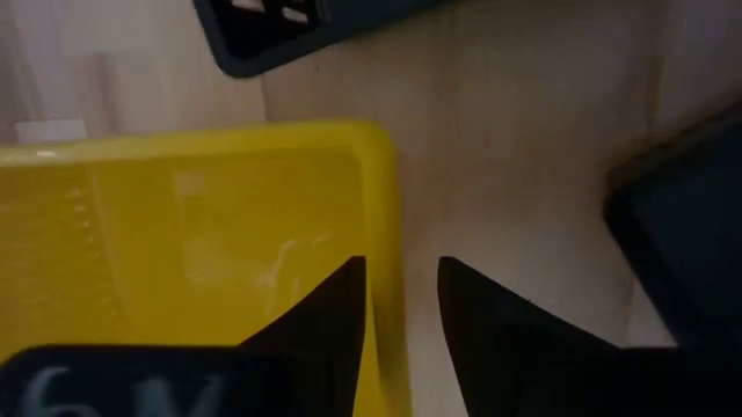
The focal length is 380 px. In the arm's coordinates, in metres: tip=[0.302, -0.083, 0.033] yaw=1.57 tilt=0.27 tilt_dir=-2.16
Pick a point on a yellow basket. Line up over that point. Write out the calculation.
Yellow basket: at (179, 231)
Going straight down, the gripper lands at: (408, 277)
Offset right in the picture ~ -0.107 m
Offset up in the picture ~ 0.000 m
Picture right, in the arm's axes = (cos(yaw), sin(yaw)) = (cos(1.57), sin(1.57)) = (0.001, 1.000)
Picture up, in the arm's axes = (-sin(yaw), cos(yaw)) = (-1.000, 0.001)
Move = offset right * picture right + offset up * picture up = -0.107 * (0.001, 1.000) + 0.000 * (-1.000, 0.001) = (0.000, -0.107) m
Goal = tip + move = (0.302, -0.083) + (0.000, -0.107) = (0.302, -0.190) m
Distance to move = sqrt(0.000**2 + (-0.107)**2) = 0.107 m
Lined up already (within 0.02 m)? 0.107 >= 0.02, so no
